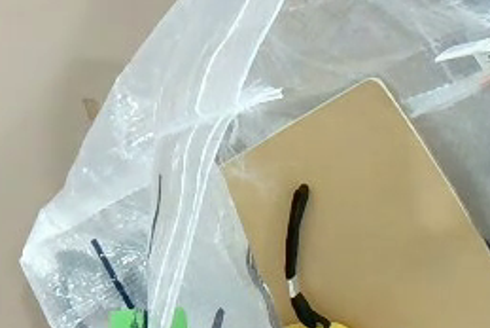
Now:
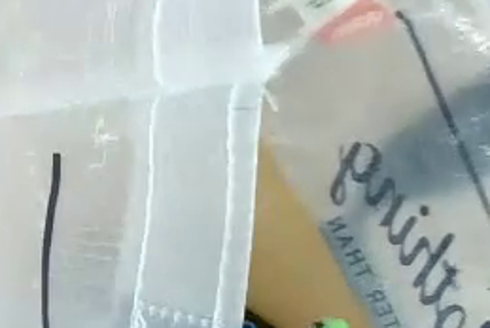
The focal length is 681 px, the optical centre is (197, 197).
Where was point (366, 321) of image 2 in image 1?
out of view
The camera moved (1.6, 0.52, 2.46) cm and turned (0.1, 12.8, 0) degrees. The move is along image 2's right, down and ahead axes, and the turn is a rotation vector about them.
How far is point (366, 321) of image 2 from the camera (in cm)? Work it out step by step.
In image 1: out of view, so can't triangulate
Depth by eye ≈ 22.8 cm
